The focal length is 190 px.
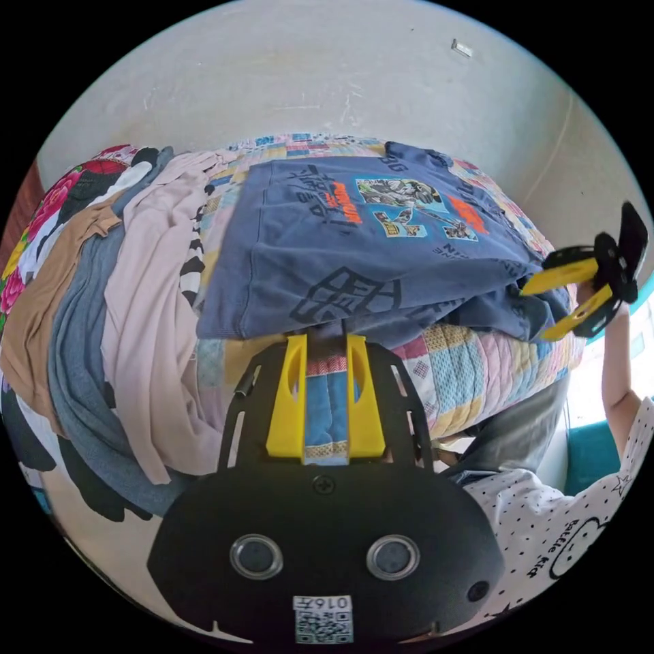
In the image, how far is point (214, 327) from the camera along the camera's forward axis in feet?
0.58

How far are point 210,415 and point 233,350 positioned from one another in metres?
0.07

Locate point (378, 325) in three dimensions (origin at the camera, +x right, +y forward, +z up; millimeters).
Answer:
(43, 166, 6)

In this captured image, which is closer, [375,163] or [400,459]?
[400,459]

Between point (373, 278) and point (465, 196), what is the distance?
1.381ft

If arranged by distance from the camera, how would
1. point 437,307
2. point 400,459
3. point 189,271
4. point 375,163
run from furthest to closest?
point 375,163 → point 189,271 → point 437,307 → point 400,459

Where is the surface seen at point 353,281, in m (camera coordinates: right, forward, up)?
(0.022, 0.182, 0.050)

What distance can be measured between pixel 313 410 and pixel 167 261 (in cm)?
24.5

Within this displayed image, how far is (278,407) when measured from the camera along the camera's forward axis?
0.07 metres

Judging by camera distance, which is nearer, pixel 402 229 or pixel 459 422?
pixel 459 422

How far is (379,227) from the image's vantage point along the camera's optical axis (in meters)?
0.23

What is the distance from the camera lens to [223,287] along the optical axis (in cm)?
19.4

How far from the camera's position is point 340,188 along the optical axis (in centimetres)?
28.0

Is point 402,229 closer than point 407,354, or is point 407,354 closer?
point 407,354

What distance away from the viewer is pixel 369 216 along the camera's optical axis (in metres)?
0.24

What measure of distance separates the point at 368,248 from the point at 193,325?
8.33 inches

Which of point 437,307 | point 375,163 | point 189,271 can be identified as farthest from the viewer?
point 375,163

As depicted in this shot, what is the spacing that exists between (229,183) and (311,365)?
0.45 meters

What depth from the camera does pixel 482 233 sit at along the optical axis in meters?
0.25

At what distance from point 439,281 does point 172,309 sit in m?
0.26

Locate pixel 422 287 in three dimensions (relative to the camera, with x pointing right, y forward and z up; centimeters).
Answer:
(8.0, 15.4, 4.0)

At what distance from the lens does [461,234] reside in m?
0.24

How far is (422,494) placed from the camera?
0.04 meters
